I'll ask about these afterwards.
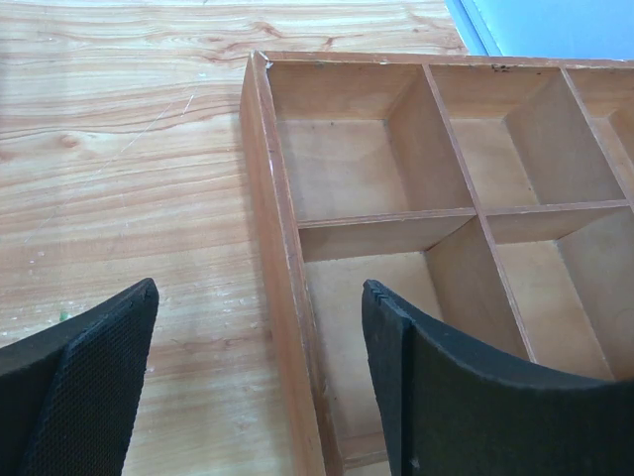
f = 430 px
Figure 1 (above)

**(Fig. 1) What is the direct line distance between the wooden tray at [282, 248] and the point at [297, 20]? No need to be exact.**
18 cm

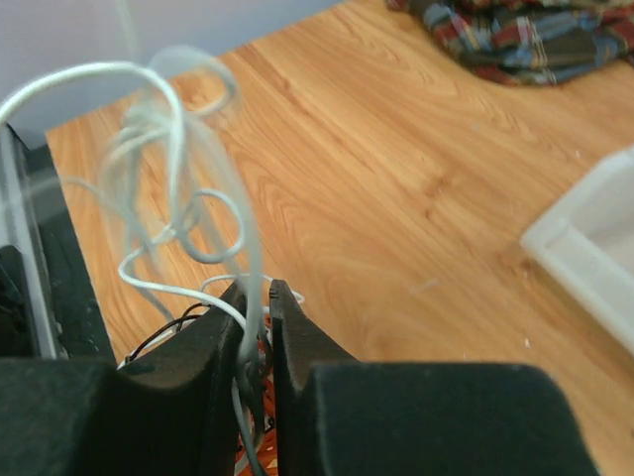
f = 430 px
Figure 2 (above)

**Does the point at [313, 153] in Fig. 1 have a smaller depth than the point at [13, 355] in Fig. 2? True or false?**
True

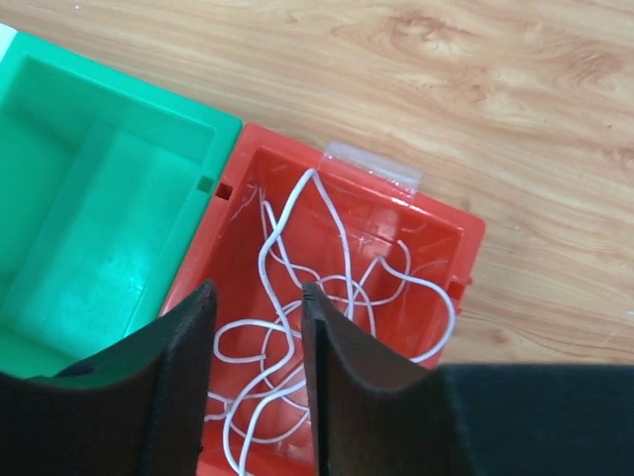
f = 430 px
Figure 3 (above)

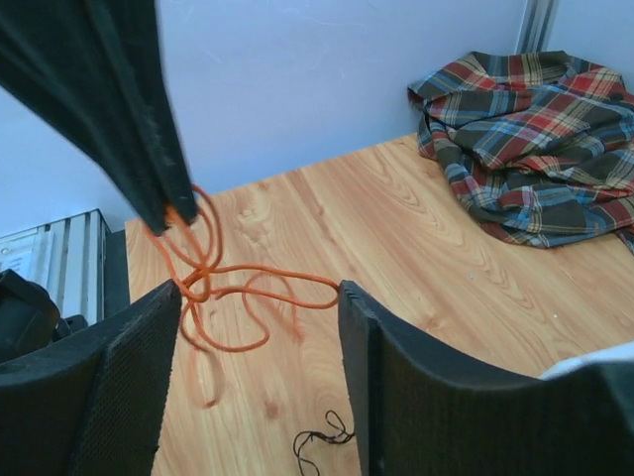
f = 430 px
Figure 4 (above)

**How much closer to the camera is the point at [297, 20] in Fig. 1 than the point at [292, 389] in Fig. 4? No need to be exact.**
11 cm

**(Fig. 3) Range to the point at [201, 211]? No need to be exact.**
19 cm

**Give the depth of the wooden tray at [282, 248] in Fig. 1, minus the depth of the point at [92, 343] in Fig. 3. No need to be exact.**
-9 cm

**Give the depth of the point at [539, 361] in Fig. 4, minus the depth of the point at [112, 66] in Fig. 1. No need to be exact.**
16 cm

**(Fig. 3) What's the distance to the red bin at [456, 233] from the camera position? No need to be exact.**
20 cm

